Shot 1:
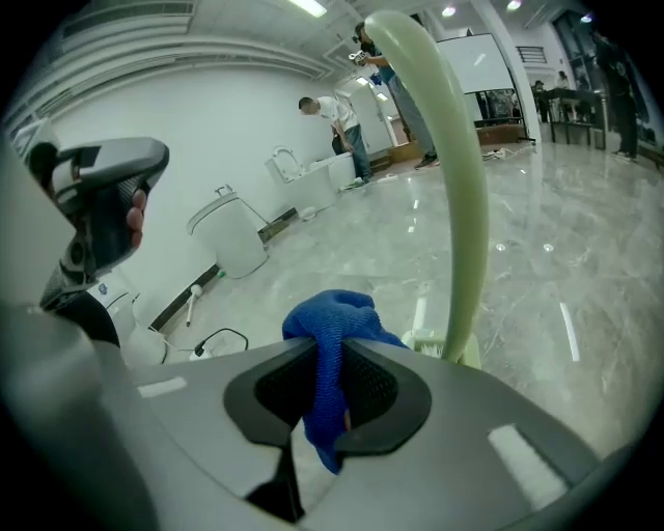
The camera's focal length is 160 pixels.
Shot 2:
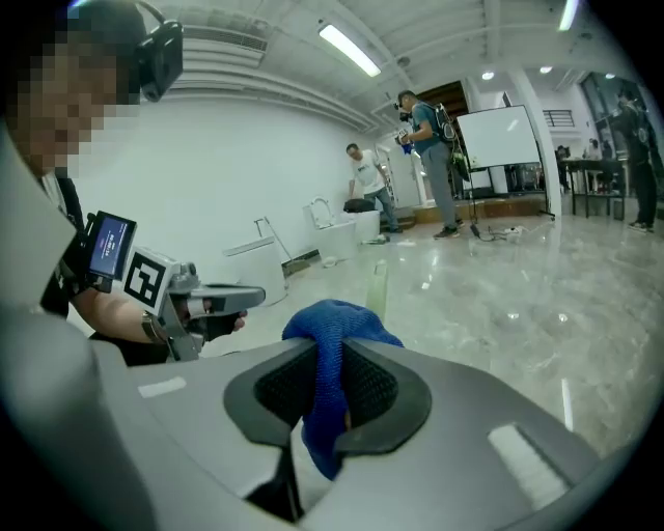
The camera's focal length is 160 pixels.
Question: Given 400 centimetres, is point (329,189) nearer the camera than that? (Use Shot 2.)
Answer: Yes.

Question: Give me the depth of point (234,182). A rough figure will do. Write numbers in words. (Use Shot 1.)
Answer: One hundred forty-three centimetres.

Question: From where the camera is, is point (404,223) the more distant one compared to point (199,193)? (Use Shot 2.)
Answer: Yes.

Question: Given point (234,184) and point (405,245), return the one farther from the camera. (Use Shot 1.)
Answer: Point (234,184).

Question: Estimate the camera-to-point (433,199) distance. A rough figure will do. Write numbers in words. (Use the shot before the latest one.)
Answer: Sixty-six centimetres.

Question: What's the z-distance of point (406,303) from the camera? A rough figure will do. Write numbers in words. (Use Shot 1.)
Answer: Thirty-two centimetres.

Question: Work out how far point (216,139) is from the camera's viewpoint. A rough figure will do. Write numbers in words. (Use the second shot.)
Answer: One hundred twenty-four centimetres.

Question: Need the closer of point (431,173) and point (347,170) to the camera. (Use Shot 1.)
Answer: Point (431,173).

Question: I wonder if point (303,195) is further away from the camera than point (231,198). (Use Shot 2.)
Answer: Yes.

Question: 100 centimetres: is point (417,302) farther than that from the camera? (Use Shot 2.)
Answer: No.

